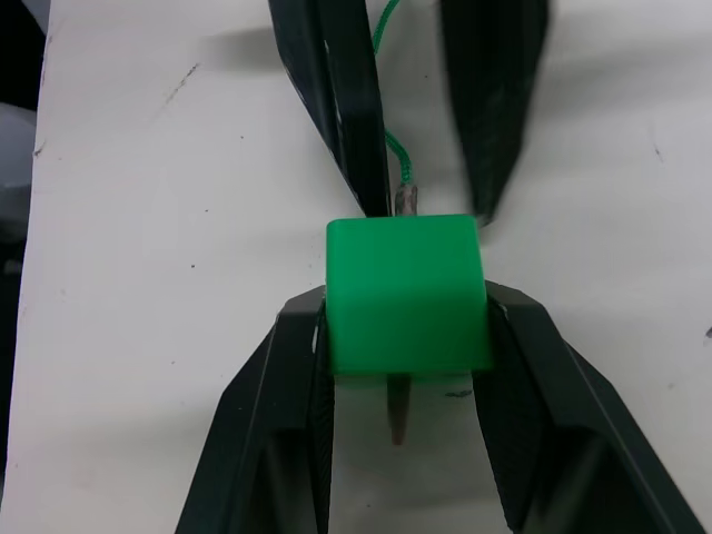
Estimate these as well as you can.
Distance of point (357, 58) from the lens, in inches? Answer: 3.2 inches
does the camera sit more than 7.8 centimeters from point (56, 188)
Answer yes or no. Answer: Yes
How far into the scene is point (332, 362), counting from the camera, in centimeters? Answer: 7.3 centimeters
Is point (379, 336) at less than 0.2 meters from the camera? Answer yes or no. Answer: Yes
